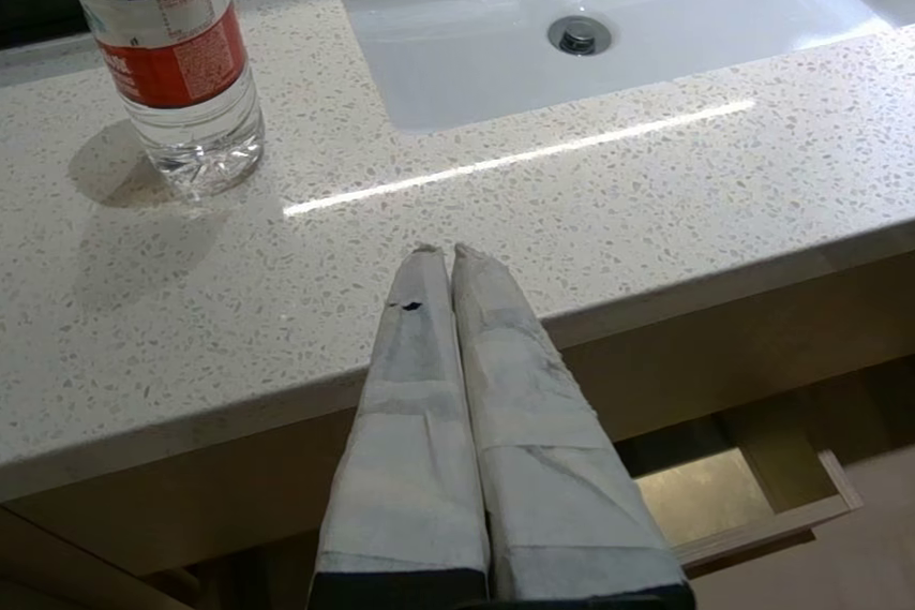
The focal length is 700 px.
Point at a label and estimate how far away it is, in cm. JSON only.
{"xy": [168, 34], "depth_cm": 29.0}
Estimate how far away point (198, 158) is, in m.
0.349
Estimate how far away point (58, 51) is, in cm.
44.1
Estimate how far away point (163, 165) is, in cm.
36.0
